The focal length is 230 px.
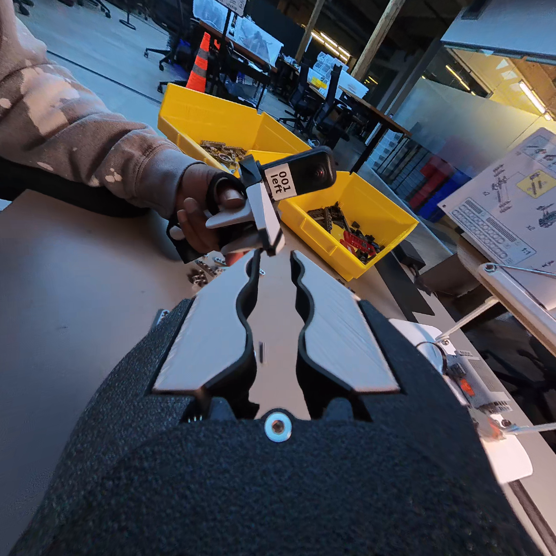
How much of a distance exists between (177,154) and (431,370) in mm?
303

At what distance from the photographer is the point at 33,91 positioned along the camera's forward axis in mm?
227

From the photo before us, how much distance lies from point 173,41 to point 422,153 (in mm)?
4513

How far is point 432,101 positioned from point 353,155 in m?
1.781

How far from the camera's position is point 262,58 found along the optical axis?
87.59 inches

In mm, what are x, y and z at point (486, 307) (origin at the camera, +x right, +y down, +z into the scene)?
(297, 42, 333)

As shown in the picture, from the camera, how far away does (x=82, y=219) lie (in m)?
0.268

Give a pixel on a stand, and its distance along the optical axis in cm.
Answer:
[518,301], 26.3 cm

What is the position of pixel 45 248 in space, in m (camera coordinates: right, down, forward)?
(-0.227, -0.029, 0.227)

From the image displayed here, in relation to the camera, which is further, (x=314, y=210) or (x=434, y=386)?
(x=314, y=210)

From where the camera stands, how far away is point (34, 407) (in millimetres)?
154

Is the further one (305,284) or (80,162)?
(80,162)

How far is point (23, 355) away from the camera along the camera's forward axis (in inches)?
6.64

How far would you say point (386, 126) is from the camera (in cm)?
291.8

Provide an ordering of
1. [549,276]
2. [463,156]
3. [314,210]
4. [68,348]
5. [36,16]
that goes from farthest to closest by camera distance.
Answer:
[463,156] → [36,16] → [314,210] → [549,276] → [68,348]

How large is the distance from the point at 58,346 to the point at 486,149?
5.233 metres

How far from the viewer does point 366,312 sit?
0.294 feet

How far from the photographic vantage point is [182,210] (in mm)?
236
